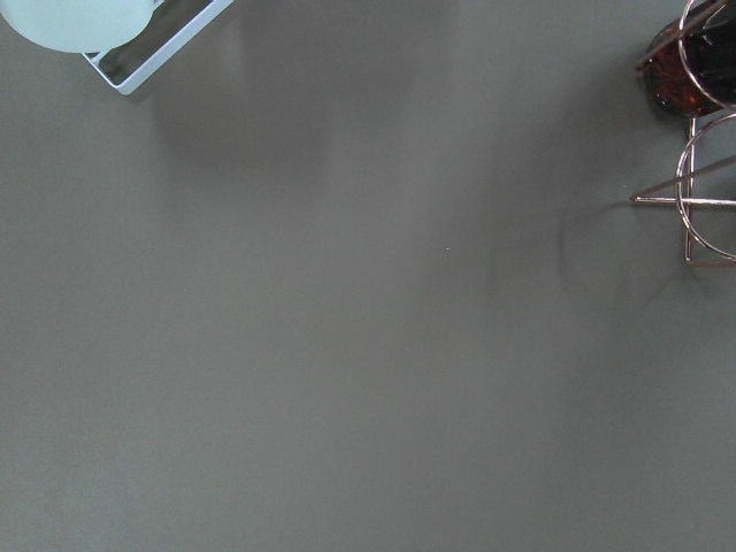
**Say the depth of the surface at x=587, y=237. Give it in centimeters. Answer in JSON.**
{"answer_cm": 37.1}

**I need to know: is the surface at x=294, y=311 over 20 centimetres from the camera? Answer in JSON.**
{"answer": true}

**distance the surface at x=308, y=477 and the surface at x=294, y=311
Give it in centimeters. Answer in JSON.**
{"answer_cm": 11.5}

**Where along the depth axis is the surface at x=308, y=477, counting from the camera? Give it in centimeters. Answer in JSON.**
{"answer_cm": 36.8}

**Judge whether the surface at x=357, y=408 lies more than 70 centimetres away from the camera. Answer in JSON.**
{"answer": false}

**What's the distance from my viewpoint to the surface at x=476, y=52? Give it in centimeters. Answer in JSON.**
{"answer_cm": 37.1}

